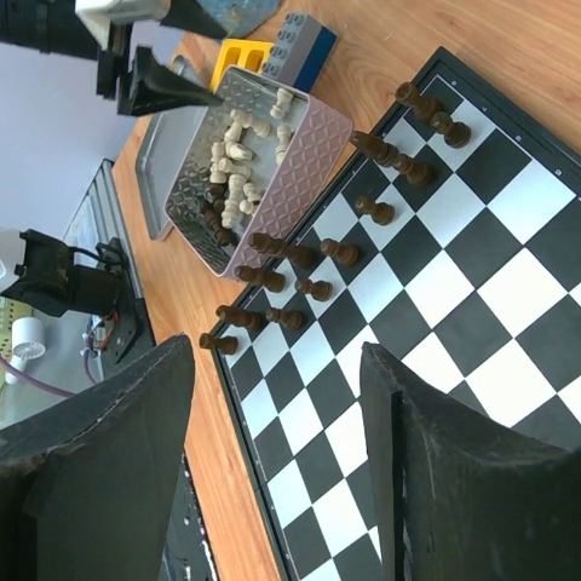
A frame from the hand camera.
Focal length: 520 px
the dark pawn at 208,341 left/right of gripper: left
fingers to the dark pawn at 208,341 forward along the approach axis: 164 mm
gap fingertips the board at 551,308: 179 mm
